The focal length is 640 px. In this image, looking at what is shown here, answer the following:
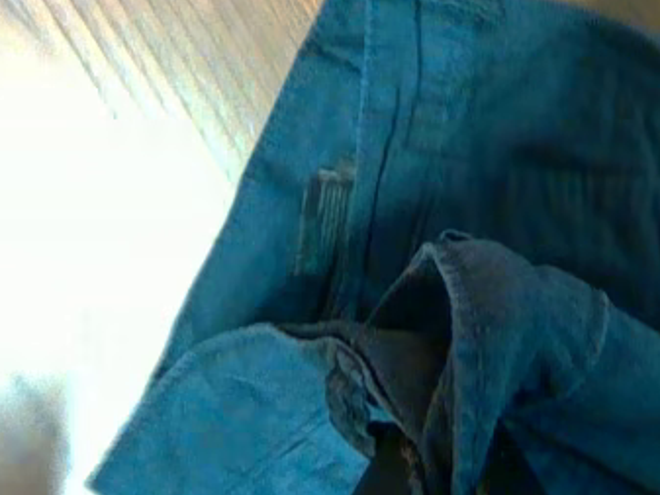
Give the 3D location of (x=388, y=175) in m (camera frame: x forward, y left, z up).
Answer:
(0.230, -0.022, 0.026)

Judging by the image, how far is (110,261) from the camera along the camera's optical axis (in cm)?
23.8

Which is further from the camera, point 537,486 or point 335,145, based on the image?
point 335,145

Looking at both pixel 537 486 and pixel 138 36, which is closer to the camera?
pixel 537 486

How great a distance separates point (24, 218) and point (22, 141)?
2.6 centimetres

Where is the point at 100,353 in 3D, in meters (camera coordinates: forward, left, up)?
(0.243, 0.079, -0.037)

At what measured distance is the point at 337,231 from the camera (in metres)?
0.23

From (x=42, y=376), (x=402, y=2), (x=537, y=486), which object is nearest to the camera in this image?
(x=537, y=486)

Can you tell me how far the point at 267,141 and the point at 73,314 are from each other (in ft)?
0.29

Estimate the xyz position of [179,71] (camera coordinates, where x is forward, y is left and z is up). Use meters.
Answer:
(0.228, 0.050, 0.061)

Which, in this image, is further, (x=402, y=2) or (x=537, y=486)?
(x=402, y=2)

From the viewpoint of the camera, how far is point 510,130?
0.23 metres

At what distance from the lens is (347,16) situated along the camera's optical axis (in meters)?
0.22

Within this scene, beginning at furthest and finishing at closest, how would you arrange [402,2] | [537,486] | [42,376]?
[42,376]
[402,2]
[537,486]

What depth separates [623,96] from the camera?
22.7cm

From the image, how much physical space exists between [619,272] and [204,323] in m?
0.16

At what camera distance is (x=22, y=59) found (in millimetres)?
227

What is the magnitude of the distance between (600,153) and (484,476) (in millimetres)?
190

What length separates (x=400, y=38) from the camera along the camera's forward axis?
0.22 m

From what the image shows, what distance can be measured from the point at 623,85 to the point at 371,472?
0.20 metres

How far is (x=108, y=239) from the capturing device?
23.7 centimetres

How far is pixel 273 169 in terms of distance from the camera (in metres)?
0.23

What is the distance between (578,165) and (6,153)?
0.657 feet
